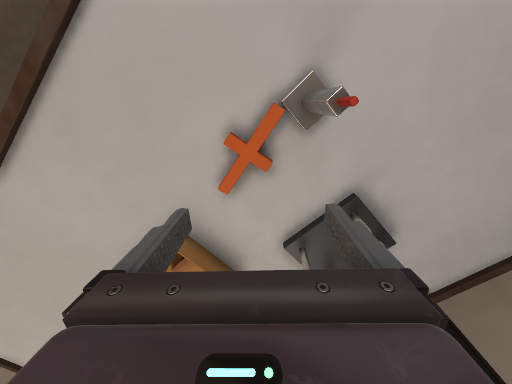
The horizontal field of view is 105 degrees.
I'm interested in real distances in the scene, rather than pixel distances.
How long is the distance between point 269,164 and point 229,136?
0.07 meters

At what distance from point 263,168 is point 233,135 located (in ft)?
0.22

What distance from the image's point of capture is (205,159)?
32.2cm

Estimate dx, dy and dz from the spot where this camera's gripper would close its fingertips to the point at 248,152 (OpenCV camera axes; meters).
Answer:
(-0.012, -0.081, 0.136)

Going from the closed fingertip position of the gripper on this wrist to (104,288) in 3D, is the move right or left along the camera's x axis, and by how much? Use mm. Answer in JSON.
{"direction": "left", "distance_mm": 54}

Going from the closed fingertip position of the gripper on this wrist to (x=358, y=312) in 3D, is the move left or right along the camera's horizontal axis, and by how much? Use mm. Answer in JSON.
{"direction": "right", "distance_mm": 29}

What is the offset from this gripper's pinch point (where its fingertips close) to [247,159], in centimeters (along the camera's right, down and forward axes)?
(-1.4, -7.1, 14.1)

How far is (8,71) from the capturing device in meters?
0.98

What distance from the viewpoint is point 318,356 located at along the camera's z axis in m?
0.05

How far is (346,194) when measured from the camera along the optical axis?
0.34 meters

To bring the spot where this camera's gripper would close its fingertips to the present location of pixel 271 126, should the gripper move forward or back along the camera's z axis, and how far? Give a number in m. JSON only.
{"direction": "forward", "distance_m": 0.120}

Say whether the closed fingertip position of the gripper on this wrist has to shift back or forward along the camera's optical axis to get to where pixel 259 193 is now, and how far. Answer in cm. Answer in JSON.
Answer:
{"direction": "forward", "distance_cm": 18.2}

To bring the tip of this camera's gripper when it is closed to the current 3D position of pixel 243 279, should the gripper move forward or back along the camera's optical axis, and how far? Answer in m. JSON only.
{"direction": "back", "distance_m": 0.093}

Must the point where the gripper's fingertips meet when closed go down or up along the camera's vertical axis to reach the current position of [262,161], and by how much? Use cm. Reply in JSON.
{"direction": "up", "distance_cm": 6.8}

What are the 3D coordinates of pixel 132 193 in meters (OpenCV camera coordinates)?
(-0.222, 0.003, 0.353)

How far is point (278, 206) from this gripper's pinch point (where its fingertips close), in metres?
0.20

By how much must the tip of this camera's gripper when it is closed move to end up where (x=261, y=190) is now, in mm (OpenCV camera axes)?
(9, -23, 179)

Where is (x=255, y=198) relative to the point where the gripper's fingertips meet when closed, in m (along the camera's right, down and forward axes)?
(-0.001, -0.009, 0.186)

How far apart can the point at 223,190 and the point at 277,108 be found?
0.15 metres

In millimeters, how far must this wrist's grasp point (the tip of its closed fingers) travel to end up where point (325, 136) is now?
204
